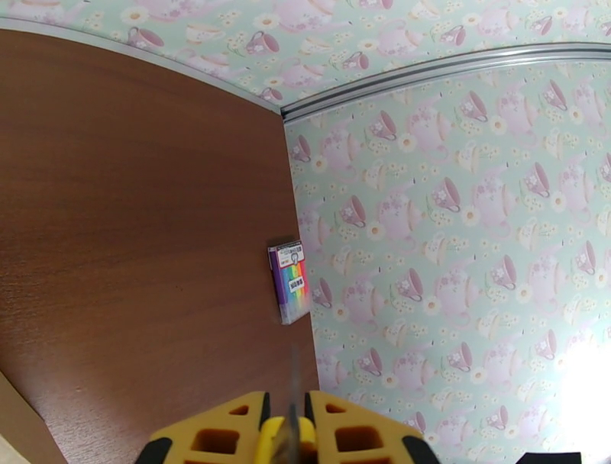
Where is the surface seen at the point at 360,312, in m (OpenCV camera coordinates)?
(0.149, 0.151, 0.658)

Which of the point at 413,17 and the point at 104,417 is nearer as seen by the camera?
the point at 104,417

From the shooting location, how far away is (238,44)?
0.432m

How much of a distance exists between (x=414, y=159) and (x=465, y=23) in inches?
11.88

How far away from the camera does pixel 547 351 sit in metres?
0.440

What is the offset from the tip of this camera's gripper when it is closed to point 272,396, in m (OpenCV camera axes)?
(-0.031, 0.215, 0.409)

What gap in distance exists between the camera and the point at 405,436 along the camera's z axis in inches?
2.47

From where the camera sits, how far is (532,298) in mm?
467

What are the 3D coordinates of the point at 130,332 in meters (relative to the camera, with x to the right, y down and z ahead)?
(-0.173, 0.100, 0.312)

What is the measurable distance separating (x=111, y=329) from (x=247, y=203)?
0.300 m

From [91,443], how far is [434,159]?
2.293ft

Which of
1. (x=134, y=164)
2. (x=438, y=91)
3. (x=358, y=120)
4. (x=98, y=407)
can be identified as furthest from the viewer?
(x=358, y=120)

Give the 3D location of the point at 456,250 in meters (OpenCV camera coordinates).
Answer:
(0.318, 0.019, 0.553)

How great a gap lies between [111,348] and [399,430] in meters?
0.314

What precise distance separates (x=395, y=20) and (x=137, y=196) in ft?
1.512

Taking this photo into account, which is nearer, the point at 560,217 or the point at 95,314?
the point at 95,314

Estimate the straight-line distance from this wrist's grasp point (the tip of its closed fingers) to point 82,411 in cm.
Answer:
28.6

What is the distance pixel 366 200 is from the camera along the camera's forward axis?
0.644 metres

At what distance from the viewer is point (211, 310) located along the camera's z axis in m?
0.421

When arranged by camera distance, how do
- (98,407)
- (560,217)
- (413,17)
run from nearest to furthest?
1. (98,407)
2. (413,17)
3. (560,217)

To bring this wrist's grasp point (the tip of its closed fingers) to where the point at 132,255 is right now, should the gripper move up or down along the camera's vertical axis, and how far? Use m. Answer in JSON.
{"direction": "up", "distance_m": 0.032}

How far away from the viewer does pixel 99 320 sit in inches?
11.06

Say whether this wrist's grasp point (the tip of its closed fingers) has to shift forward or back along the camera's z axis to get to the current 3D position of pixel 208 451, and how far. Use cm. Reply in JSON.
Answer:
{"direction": "back", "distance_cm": 2.6}

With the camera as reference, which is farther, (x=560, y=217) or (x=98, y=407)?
(x=560, y=217)

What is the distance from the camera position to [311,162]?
2.308ft

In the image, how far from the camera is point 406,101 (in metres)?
0.583
